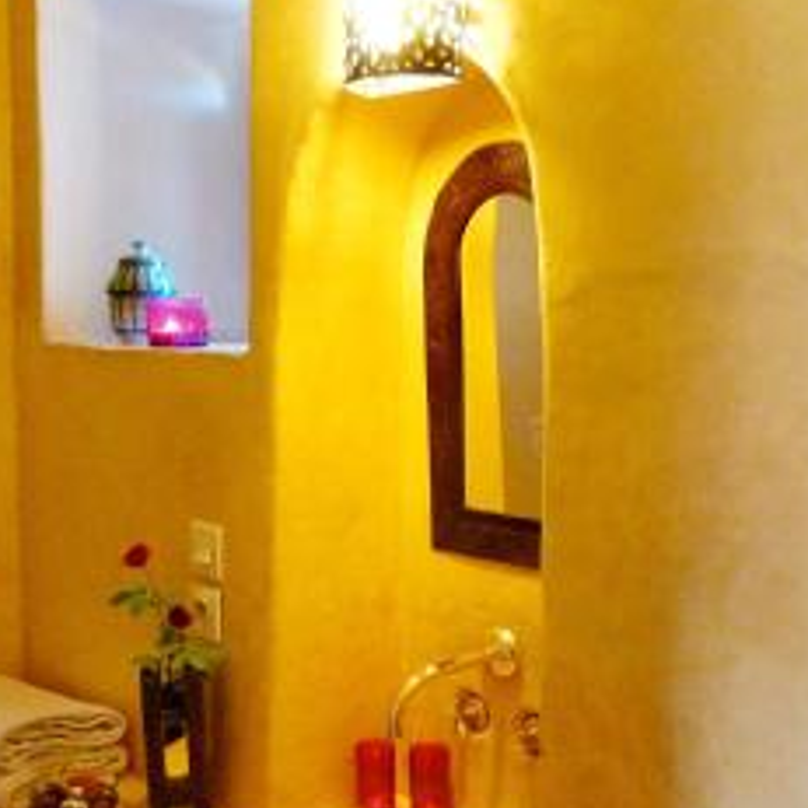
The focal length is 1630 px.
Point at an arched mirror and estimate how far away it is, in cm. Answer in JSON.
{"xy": [484, 358], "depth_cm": 218.5}
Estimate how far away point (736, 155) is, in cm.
158.1
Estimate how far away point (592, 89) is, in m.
1.699
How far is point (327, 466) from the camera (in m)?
2.215
